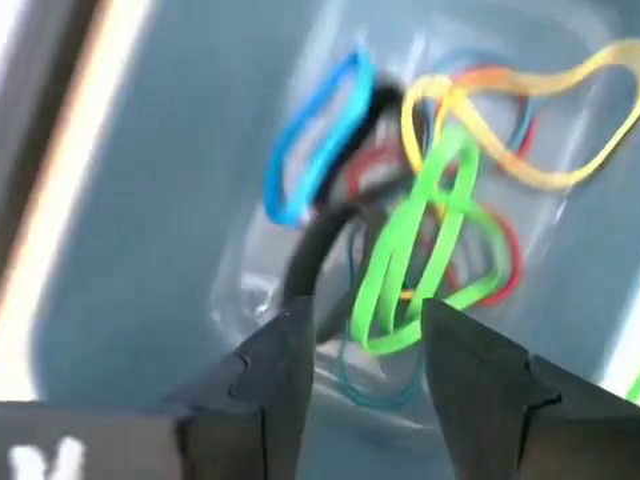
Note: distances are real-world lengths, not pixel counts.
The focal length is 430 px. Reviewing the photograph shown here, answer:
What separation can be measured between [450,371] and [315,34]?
140 mm

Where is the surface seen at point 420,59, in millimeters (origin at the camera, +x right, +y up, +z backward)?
(39, 70, -166)

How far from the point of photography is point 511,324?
6.14 inches

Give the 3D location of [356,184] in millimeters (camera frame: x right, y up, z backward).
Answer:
(14, 21, -162)

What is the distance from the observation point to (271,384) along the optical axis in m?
0.063

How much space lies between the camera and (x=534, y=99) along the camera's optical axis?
0.158 meters

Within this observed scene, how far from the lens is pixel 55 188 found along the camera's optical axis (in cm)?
19.2

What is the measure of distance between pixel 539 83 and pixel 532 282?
74 millimetres

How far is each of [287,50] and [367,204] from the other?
0.217 feet

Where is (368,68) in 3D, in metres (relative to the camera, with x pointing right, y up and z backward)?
(0.018, 0.065, -0.163)

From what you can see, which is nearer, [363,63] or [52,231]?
[363,63]

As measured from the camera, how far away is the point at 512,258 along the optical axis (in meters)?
0.157

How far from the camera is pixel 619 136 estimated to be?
0.149 metres

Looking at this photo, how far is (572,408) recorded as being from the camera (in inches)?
2.18

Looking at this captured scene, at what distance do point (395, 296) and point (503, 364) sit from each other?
0.081m

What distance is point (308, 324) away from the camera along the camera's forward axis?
0.292ft

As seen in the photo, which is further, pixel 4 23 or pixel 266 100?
pixel 4 23

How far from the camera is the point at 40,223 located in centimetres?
19.3

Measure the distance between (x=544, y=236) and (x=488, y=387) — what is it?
107mm

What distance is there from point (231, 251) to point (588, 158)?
13.7 cm

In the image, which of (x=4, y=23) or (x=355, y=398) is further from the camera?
(x=4, y=23)
